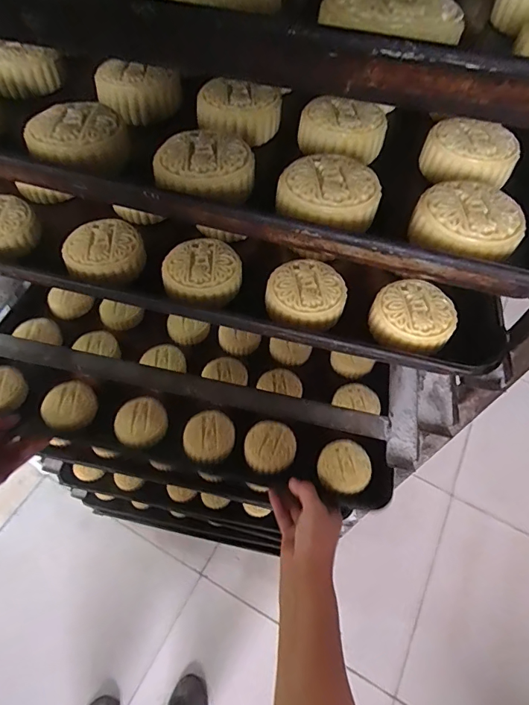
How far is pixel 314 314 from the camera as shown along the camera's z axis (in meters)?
0.343

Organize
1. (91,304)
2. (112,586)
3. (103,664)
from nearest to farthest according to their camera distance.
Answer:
(91,304)
(103,664)
(112,586)

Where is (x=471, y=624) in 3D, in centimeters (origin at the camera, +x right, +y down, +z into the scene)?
(59.3, 77.9, 122.6)

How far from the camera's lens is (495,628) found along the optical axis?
1.216 m

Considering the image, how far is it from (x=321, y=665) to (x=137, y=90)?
20.15 inches

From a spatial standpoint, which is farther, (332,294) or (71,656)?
(71,656)

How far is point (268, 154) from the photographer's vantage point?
1.256 feet

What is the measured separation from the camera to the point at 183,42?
0.617 ft

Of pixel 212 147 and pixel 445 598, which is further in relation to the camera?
pixel 445 598

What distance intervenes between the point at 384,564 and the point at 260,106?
1.338 m

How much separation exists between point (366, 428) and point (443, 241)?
0.313 metres

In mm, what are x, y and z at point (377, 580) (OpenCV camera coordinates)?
(339, 687, 1285)

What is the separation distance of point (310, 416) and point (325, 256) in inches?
8.21

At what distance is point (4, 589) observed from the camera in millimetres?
1232

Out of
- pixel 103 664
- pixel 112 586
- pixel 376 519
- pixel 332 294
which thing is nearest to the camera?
pixel 332 294

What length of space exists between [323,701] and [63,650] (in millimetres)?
1122

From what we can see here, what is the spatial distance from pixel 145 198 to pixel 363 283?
24.0 centimetres

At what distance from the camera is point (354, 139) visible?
0.316 m

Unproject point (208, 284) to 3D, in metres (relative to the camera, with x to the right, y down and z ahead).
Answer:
(-0.046, -0.056, 0.351)

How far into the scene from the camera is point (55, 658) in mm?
1147

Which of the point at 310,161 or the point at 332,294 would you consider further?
the point at 332,294

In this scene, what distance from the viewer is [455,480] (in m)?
1.457

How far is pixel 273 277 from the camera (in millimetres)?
361
